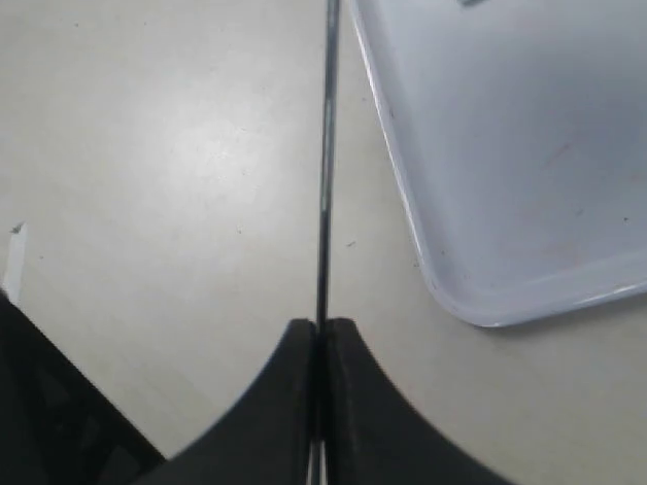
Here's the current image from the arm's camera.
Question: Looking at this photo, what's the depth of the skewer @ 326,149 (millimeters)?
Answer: About 304 millimeters.

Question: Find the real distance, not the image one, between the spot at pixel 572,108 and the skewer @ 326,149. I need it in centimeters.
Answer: About 13 centimeters.

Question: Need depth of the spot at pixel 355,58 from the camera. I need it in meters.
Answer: About 0.31 meters.

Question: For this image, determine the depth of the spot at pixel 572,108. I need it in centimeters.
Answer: About 24 centimeters.

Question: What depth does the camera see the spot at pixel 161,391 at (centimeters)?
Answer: About 32 centimeters.

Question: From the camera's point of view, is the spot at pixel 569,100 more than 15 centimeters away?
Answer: Yep.

